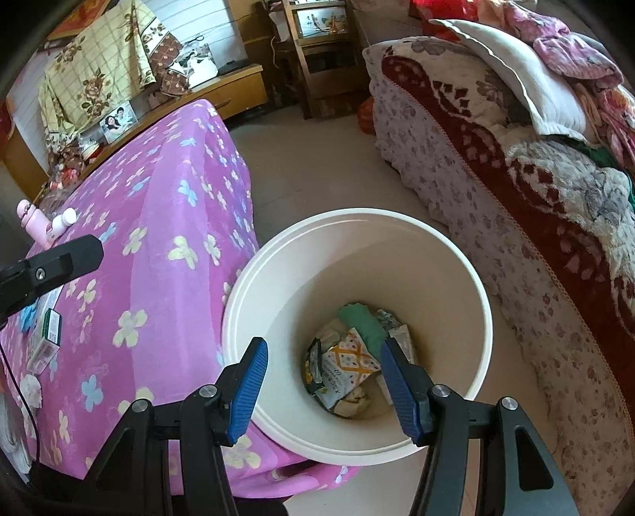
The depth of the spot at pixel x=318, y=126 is 1.13 meters.
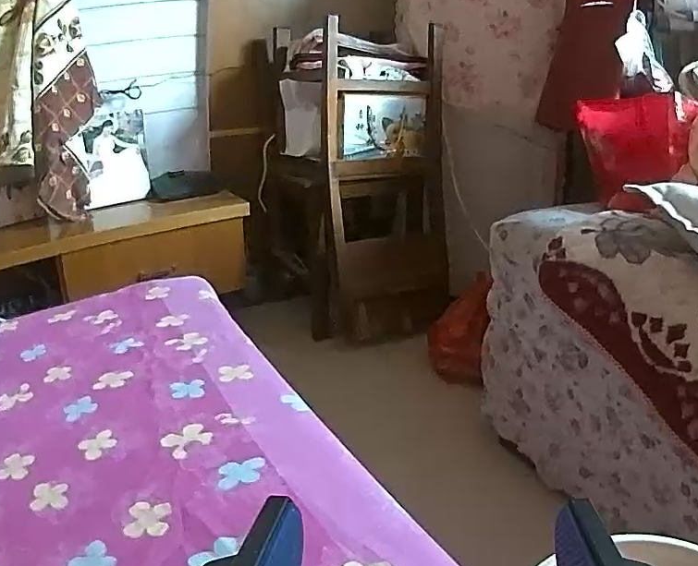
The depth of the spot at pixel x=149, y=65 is 1.62 meters.
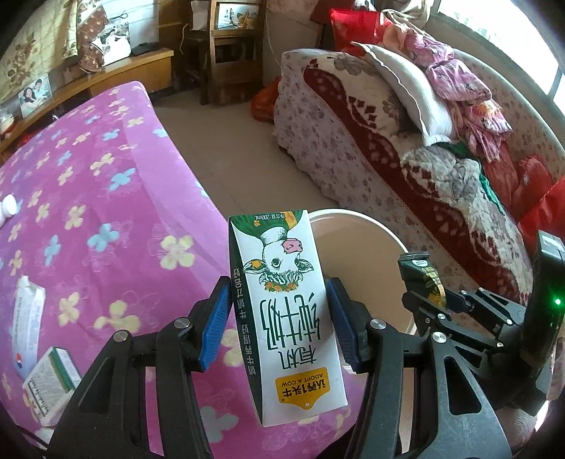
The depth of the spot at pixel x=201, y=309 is 0.09 meters.
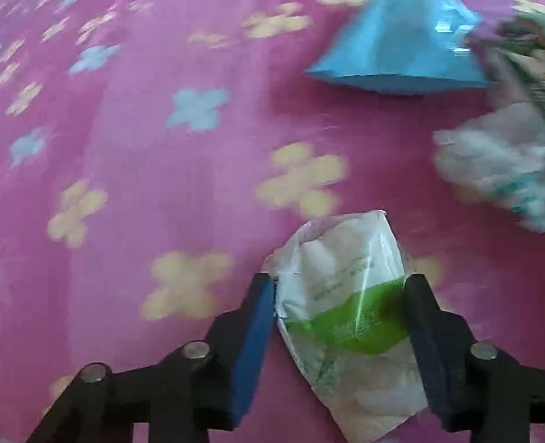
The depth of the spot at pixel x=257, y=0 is 0.24 meters.
